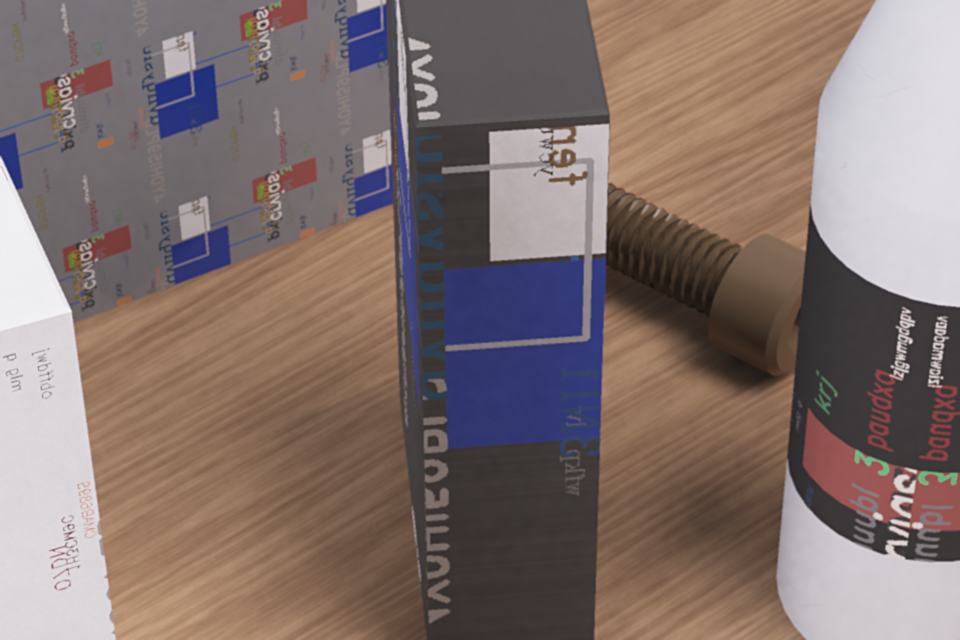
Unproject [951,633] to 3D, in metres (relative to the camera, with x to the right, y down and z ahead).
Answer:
(0.104, 0.069, 0.668)

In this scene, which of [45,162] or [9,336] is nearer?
[9,336]

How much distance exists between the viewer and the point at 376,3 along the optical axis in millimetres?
751

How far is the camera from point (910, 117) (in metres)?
0.581

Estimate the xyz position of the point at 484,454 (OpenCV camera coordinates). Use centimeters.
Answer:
(0.1, 2.8, 63.5)

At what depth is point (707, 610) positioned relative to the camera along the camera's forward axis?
695mm

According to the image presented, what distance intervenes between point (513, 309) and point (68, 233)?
0.579 feet

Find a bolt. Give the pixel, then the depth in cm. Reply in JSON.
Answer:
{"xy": [713, 278], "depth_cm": 74.5}

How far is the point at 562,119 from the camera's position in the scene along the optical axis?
57.5cm

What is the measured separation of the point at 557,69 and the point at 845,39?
0.281m

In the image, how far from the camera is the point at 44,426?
19.05 inches

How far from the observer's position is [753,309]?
28.83 inches

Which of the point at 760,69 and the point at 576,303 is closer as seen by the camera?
the point at 576,303

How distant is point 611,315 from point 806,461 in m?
0.121

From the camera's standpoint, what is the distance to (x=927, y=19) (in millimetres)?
574

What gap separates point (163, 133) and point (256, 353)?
60 millimetres

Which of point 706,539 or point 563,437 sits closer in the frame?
point 563,437

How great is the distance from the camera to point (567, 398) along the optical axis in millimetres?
626
